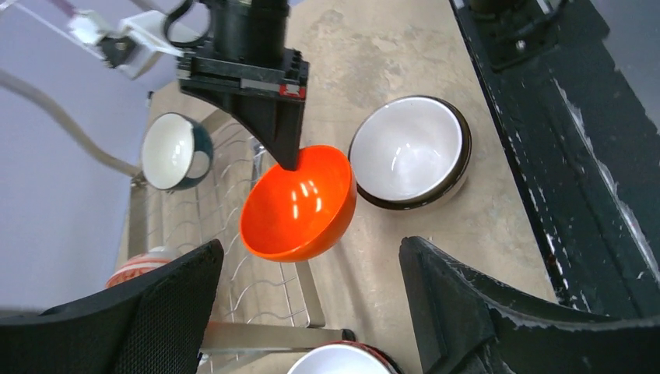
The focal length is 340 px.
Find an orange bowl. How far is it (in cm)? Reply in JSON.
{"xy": [299, 208], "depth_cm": 32.2}
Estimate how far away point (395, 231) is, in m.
0.385
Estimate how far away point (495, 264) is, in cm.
32.3
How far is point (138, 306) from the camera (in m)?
0.088
